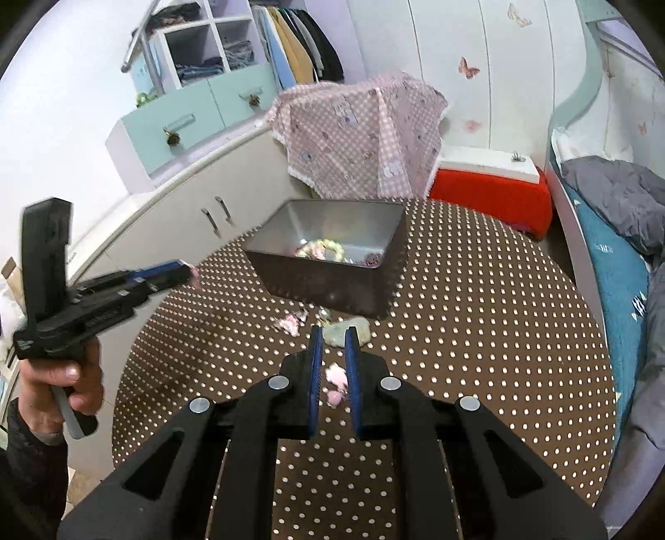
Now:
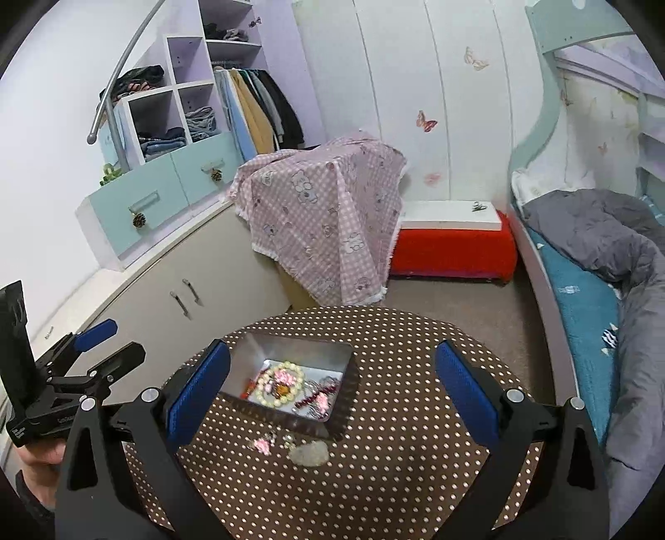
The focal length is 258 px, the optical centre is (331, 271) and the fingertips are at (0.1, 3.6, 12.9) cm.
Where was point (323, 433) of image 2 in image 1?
[367, 307]
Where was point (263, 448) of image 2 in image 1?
[290, 327]
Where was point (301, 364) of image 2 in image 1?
[341, 241]
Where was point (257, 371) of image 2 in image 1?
[292, 248]
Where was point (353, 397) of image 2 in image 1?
[399, 274]
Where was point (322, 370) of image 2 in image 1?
[364, 247]
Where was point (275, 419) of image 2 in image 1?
[310, 293]
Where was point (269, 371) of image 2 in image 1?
[305, 248]
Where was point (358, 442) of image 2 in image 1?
[405, 320]
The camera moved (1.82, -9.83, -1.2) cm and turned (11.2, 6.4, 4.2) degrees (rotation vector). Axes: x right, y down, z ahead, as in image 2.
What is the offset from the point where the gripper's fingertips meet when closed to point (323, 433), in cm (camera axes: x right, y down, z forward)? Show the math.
Same point in image 1: (367, 307)
Lens distortion: too large to triangulate
Estimated depth: about 22.2 cm
Right of the camera: about -0.8 cm
Down from the camera: about 16.3 cm
From the fingertips = (right, down, depth) - fingertips = (-0.8, 16.3, 22.2) - (0.1, 3.6, 12.9) = (-0.9, 12.7, 9.3) cm
Is that point where the fingertips would close? no
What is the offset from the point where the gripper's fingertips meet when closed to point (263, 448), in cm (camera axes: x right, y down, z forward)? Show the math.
Same point in image 1: (290, 327)
Lens distortion: too large to triangulate
Estimated depth: about 23.4 cm
Right of the camera: about -7.8 cm
Down from the camera: about 20.2 cm
From the fingertips = (right, down, depth) - fingertips = (-7.8, 20.2, 23.4) - (0.1, 3.6, 12.9) = (-7.9, 16.6, 10.5) cm
Is that point where the fingertips would close? no
